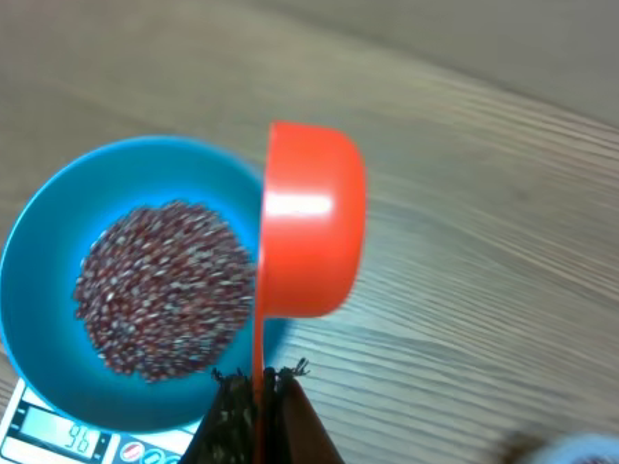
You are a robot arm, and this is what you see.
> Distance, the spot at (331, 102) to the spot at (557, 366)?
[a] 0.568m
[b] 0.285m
[b] 0.285m
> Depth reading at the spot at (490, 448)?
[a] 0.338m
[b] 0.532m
[a] 0.338m
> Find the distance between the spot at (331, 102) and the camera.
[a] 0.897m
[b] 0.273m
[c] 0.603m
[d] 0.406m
[d] 0.406m
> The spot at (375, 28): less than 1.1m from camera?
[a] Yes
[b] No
[a] Yes
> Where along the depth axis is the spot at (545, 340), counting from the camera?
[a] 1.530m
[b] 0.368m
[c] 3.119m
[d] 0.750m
[b] 0.368m
